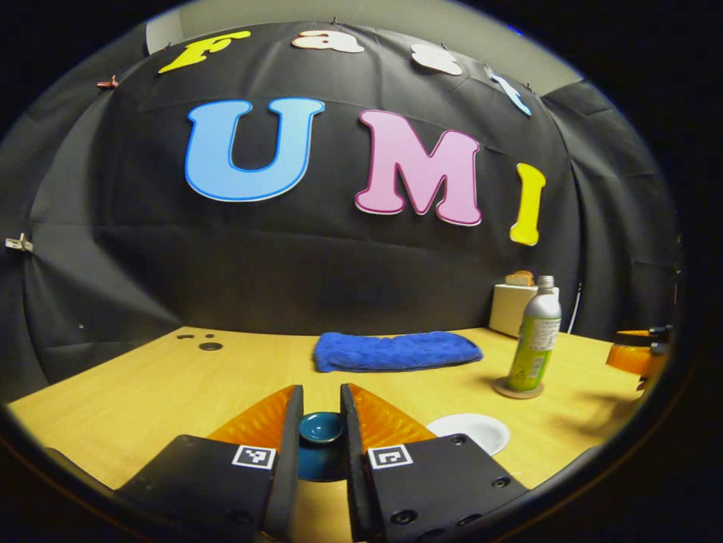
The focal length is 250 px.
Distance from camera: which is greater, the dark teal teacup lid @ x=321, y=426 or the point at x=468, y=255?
the point at x=468, y=255

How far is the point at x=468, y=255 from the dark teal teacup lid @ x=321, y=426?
26.4 inches

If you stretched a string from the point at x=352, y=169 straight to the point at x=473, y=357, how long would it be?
21.4 inches

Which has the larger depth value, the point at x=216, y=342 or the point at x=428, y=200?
the point at x=428, y=200

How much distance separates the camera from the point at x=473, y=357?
17.5 inches

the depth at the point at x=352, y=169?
20.7 inches

